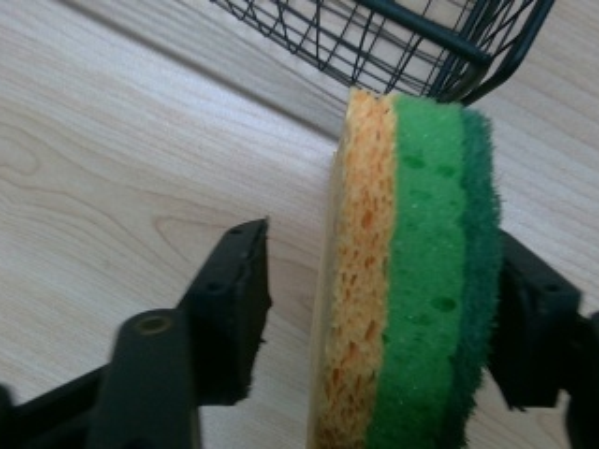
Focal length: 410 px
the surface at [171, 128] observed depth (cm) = 16.8
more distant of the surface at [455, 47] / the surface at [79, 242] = surface at [79, 242]
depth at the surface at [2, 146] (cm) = 17.4
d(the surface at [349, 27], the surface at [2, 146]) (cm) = 14.9
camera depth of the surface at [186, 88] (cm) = 16.8
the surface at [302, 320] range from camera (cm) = 16.7
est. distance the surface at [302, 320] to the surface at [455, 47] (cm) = 11.9
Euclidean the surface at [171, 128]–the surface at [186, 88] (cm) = 1.7
